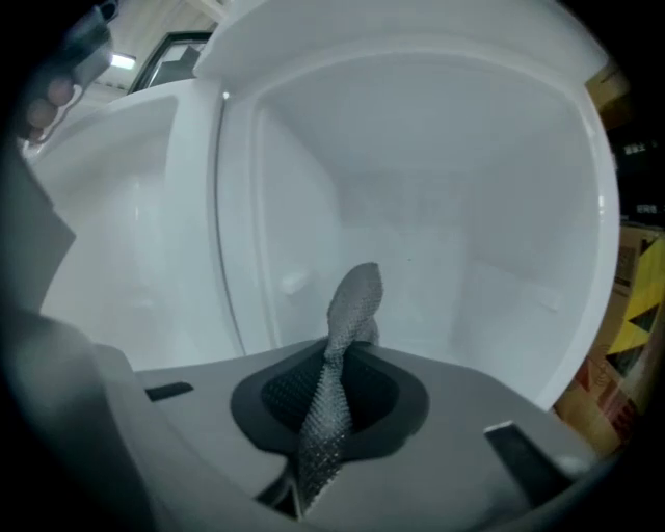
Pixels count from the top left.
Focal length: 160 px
The range from the camera to the spot at (350, 368) is 8.1 centimetres.
Between the spot at (377, 390) and the spot at (335, 186), the one lying at greater depth is the spot at (335, 186).
The spot at (363, 170) has a depth from the camera of 20.2 centimetres.
The spot at (458, 210) appears at a camera distance of 18.2 centimetres.
The spot at (478, 287) is at a depth of 18.9 centimetres.
From the look of it, the spot at (468, 198) is 17.4 centimetres from the camera.
